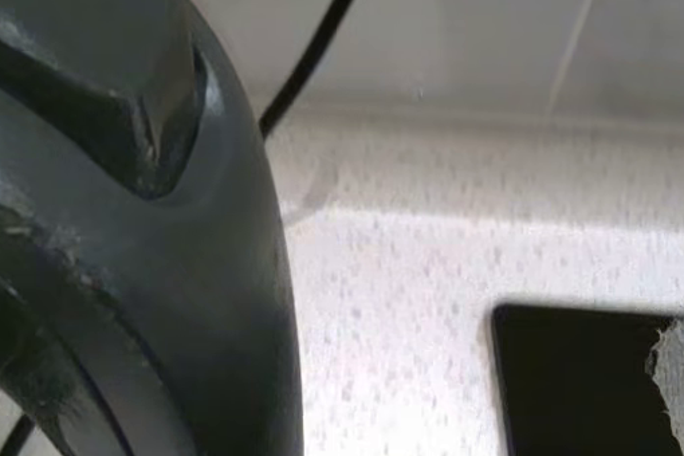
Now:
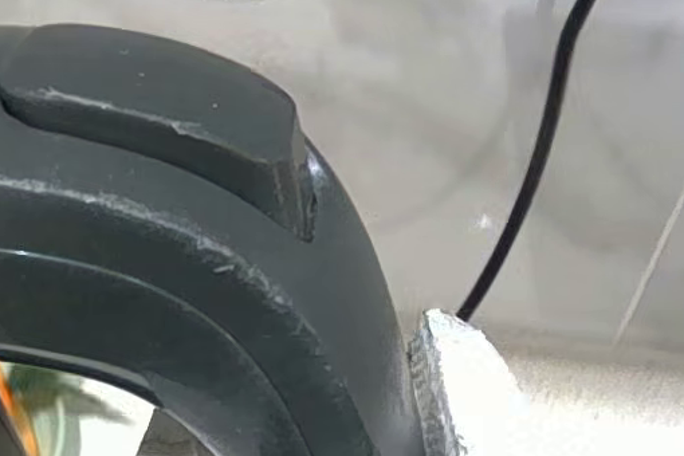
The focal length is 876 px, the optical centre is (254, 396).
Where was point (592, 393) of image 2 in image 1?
[521, 177]
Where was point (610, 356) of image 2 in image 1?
[545, 123]
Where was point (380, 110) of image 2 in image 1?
out of view
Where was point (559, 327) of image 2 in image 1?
[477, 82]
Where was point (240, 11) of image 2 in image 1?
out of view
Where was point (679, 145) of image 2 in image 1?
out of view
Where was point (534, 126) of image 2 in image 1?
out of view
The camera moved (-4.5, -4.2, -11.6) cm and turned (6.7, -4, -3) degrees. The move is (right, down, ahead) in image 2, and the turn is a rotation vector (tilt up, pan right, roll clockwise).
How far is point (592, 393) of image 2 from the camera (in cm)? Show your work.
In image 1: (521, 177)
Lens distortion: small
Without the rotation = (521, 177) rotated by (-6.7, 4, 3) degrees = (591, 295)
Disparity in y = 295 − 393 = -98 px
Pixels from centre = 295 − 396 = -101 px
Depth = (focal length × move down − pixels from centre × move ahead) ÷ disparity = (876 × (-4.2) − (-101) × (-11.6)) ÷ (-98) = (-3679.2 − 1171.6) ÷ (-98) = -4850.8 ÷ (-98) = 49.5 cm
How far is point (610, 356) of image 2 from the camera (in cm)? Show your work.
In image 1: (545, 123)
Lens distortion: small
Without the rotation = (545, 123) rotated by (-6.7, 4, 3) degrees = (617, 243)
Disparity in y = 243 − 356 = -113 px
Pixels from centre = 243 − 396 = -153 px
Depth = (focal length × move down − pixels from centre × move ahead) ÷ disparity = (876 × (-4.2) − (-153) × (-11.6)) ÷ (-113) = (-3679.2 − 1774.8) ÷ (-113) = -5454 ÷ (-113) = 48.3 cm
